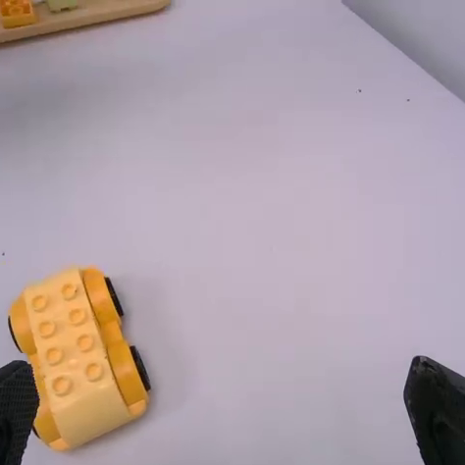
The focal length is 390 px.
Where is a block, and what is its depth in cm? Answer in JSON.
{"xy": [92, 385], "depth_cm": 18.5}
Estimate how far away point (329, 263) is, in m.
0.275
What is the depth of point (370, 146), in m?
0.340
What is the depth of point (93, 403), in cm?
18.4
